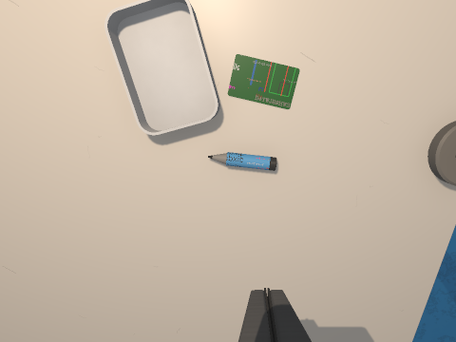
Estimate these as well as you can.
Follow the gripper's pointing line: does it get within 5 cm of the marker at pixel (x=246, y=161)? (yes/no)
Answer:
yes
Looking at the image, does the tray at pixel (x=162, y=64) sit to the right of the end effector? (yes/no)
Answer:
no
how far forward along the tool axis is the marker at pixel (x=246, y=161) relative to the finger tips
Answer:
267 mm
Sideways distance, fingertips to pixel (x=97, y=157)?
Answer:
left: 216 mm
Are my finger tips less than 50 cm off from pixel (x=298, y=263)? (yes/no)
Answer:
yes
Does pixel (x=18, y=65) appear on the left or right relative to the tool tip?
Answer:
left
